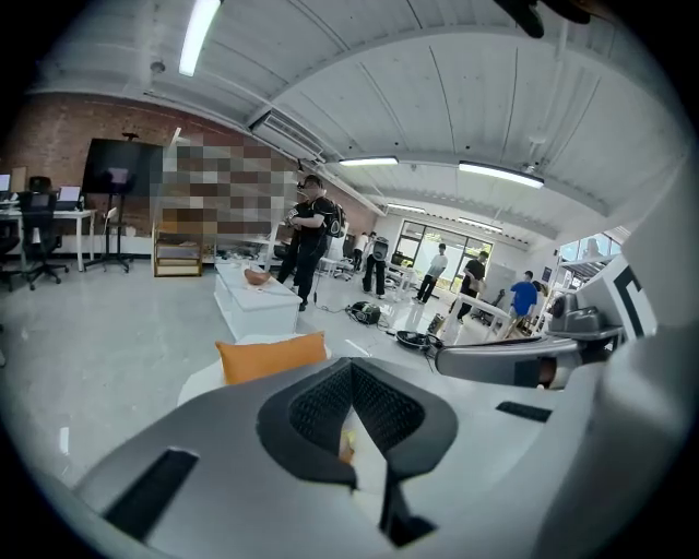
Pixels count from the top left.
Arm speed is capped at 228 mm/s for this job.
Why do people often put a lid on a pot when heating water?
A lid traps heat and steam, so the water boils sooner and uses less energy.
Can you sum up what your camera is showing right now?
A fisheye view past a grey and black gripper shows a bright, busy room with a glossy floor, several people standing around, desks, and a low white table.
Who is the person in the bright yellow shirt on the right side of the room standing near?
The brightly dressed person on the right is wearing a blue shirt, not a yellow one, and is near other people and a white table.
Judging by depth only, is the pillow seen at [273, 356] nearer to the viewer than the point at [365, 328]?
yes
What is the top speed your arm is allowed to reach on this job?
228 mm/s
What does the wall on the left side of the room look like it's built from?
Reddish-brown brick
